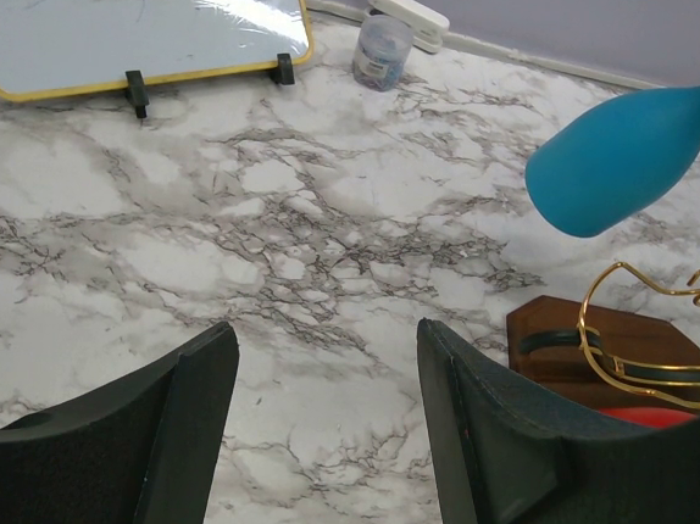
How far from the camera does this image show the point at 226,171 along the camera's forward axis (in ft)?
1.480

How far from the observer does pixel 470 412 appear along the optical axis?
0.291ft

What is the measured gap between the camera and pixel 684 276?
1.756ft

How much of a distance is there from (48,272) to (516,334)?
15.73 inches

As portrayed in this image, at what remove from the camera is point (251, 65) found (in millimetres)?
482

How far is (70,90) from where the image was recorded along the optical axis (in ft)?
1.362

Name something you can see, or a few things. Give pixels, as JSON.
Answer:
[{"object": "blue glass bowl", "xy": [620, 155]}]

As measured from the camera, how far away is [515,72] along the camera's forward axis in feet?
2.071

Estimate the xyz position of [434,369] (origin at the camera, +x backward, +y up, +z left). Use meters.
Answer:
(-0.122, -0.028, -0.022)

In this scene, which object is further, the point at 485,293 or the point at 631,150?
the point at 485,293

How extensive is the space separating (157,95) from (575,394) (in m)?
0.481

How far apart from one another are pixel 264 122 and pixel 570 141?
0.294 m

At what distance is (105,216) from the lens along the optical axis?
401 millimetres

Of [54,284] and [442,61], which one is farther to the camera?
[442,61]

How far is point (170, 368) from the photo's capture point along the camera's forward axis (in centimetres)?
10.1

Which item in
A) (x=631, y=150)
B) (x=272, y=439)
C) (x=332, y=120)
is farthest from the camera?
(x=332, y=120)

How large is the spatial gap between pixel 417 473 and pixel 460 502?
0.296 metres

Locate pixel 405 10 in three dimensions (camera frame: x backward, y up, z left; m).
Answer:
(-0.577, 0.303, -0.067)
